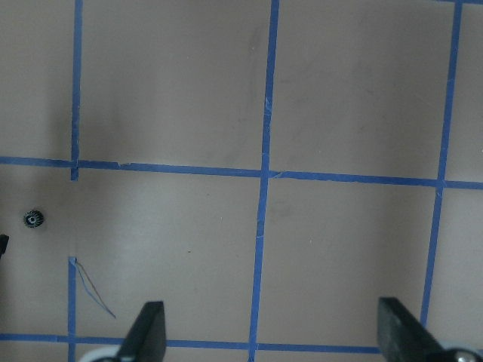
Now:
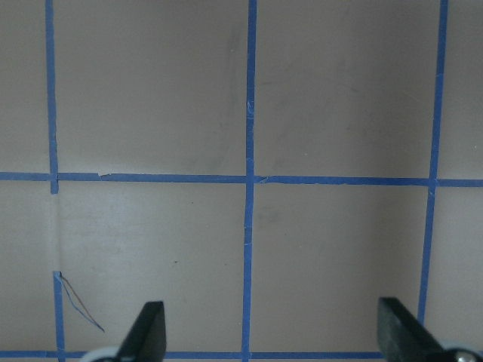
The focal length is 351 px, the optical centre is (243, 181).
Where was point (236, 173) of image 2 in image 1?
[252, 167]
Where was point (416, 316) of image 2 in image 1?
[419, 316]
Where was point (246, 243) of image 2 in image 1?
[258, 236]
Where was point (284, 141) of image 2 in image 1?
[299, 138]
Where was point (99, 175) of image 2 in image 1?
[119, 164]
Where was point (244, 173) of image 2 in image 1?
[260, 168]
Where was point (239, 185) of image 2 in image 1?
[254, 179]
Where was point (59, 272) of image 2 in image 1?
[74, 258]
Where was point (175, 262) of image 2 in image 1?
[188, 252]
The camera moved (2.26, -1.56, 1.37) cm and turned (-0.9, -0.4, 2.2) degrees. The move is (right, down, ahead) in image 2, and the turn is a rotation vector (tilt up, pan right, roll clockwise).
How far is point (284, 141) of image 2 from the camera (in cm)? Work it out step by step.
In image 1: (299, 138)
Lens distortion: small
Without the rotation = (299, 138) rotated by (0.9, 0.4, -2.2) degrees = (300, 130)
Shift in x = 300 - 284 = 16 px
Pixels from centre = 300 - 243 = 57 px
Depth = (focal length * move right - pixels from centre * move ahead) / shift = (351 * 2.26 - 57 * 1.37) / 16 = (793.26 - 78.09) / 16 = 715.17 / 16 = 44.7 cm
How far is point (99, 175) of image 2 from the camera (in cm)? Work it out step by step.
In image 1: (119, 164)
Lens distortion: small
Without the rotation = (119, 164) rotated by (0.9, 0.4, -2.2) degrees = (121, 163)
Shift in x = 121 - 99 = 22 px
Pixels from centre = 121 - 243 = -122 px
Depth = (focal length * move right - pixels from centre * move ahead) / shift = (351 * 2.26 - (-122) * 1.37) / 22 = (793.26 - (-167.14)) / 22 = 960.4 / 22 = 43.7 cm
